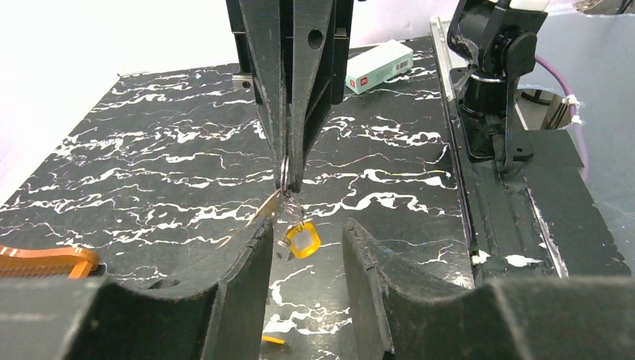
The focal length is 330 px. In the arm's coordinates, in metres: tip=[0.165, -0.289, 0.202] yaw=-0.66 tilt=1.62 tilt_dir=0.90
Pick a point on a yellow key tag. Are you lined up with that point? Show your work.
Yellow key tag: pixel (302, 239)
Spot straight below the gripper: (350, 345)
Offset right in the picture ≈ -0.008 m
Offset up in the picture ≈ 0.007 m
Picture right, in the arm's axes = (cos(yaw), sin(yaw)) = (cos(-0.66), sin(-0.66)) = (0.790, -0.613)
Picture up, in the arm's axes = (-sin(yaw), cos(yaw)) = (0.613, 0.790)
Move = offset right × picture right + offset up × picture up = -0.008 × (0.790, -0.613) + 0.007 × (0.613, 0.790) = (-0.002, 0.010) m
New position = tip + move = (0.165, -0.289) + (-0.002, 0.010) = (0.163, -0.279) m
Distance to move = √((-0.002)² + 0.010²) = 0.010 m
Lined up (within 0.02 m)? 0.010 < 0.02, so yes
